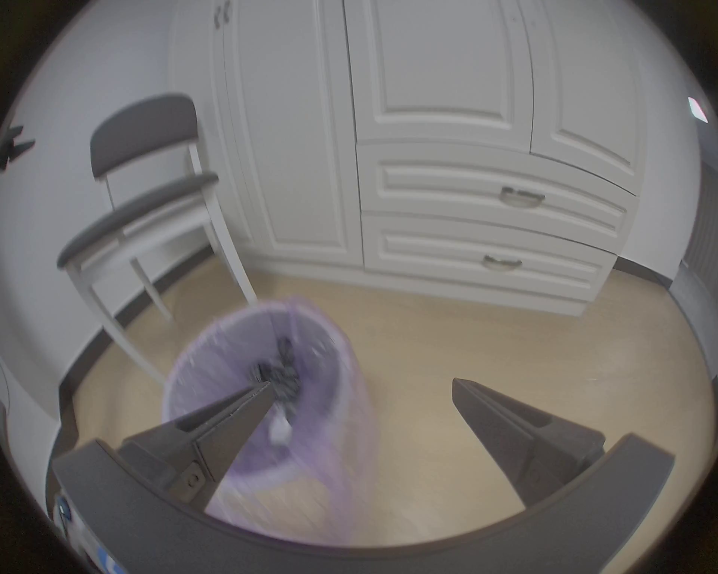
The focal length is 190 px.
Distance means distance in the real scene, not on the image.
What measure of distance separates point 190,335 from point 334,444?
2.320ft

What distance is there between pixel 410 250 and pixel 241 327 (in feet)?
1.481

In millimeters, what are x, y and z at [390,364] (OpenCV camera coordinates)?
(76, 181, 436)

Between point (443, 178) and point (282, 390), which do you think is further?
point (443, 178)

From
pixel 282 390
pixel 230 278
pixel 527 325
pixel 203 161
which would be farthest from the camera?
pixel 230 278

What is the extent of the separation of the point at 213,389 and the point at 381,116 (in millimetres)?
600

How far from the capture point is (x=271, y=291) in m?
0.707

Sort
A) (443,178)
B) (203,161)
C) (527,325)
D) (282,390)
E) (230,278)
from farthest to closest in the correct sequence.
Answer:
(230,278)
(203,161)
(527,325)
(443,178)
(282,390)

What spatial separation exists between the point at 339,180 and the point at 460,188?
301 mm

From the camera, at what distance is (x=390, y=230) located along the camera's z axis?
20.22 inches

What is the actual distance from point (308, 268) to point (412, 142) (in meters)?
0.526

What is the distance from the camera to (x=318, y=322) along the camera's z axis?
23.1 cm

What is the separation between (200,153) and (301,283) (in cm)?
66.6

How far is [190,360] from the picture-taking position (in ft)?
0.646

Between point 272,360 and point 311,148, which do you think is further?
point 311,148

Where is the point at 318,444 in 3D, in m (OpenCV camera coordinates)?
(-0.032, 0.122, 0.123)

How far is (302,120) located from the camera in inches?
15.42

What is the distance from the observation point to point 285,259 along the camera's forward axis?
71.4 centimetres

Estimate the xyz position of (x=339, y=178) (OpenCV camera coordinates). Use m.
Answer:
(-0.050, -0.286, 0.467)

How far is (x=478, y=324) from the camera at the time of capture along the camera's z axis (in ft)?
1.630

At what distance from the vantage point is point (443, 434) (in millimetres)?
295

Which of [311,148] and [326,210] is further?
[326,210]

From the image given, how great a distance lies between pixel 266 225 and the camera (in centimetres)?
64.0
